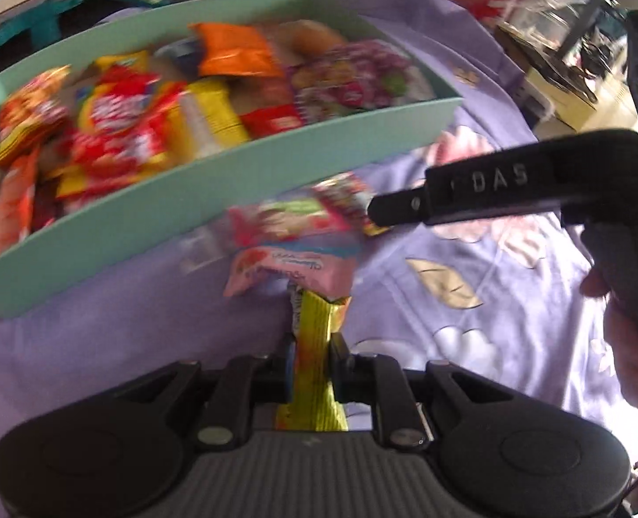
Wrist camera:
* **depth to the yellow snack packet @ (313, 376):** 12.7 centimetres
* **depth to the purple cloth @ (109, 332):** 15.2 centimetres
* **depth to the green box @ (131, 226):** 15.5 centimetres
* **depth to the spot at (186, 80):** 24.9 centimetres
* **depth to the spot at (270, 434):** 6.0 centimetres
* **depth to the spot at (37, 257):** 12.1 centimetres
